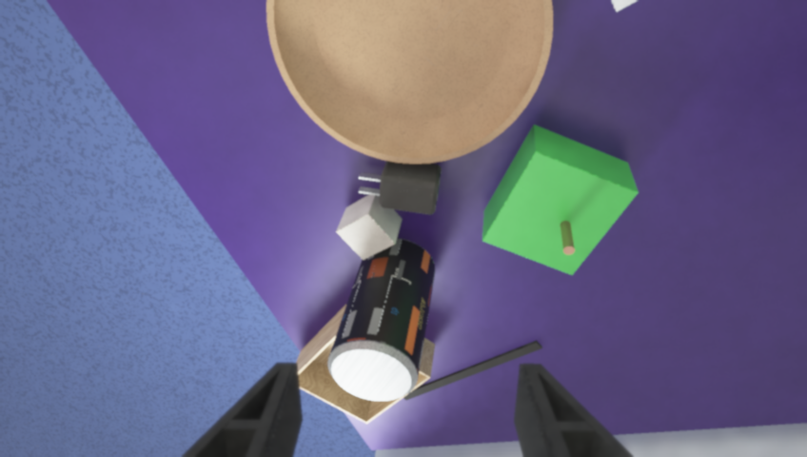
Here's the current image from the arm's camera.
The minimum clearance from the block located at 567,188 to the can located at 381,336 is 0.063m.
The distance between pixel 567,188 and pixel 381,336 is 0.161m.
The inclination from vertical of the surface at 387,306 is 0°.
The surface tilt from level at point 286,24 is 46°.
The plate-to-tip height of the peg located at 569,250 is 0.029m.
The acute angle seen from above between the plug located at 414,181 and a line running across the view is 4°.
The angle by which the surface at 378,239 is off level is 0°.
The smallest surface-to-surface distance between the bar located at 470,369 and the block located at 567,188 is 0.121m.
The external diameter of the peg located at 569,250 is 0.007m.
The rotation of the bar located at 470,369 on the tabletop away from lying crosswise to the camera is 41°.
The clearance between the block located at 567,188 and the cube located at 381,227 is 0.069m.
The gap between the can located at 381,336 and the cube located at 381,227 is 0.006m.
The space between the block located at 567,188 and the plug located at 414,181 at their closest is 0.040m.
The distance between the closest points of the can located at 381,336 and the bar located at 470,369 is 0.113m.
